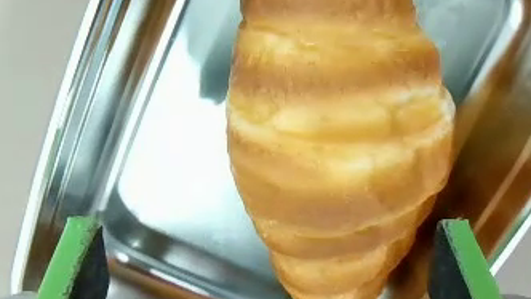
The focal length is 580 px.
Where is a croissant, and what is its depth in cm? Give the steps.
Position in the image: (336, 104)
Endpoints: (227, 137), (440, 73)
Size in the image = √((440 − 227)² + (137 − 73)²) = 222 px
Physical size ≈ 6.1 cm
Distance from the camera = focal length × physical size ÷ size in the image = 580 × 6.1 ÷ 222 = 15.9 cm
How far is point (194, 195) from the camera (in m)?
0.207
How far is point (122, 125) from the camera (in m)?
0.195
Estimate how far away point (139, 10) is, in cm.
16.0
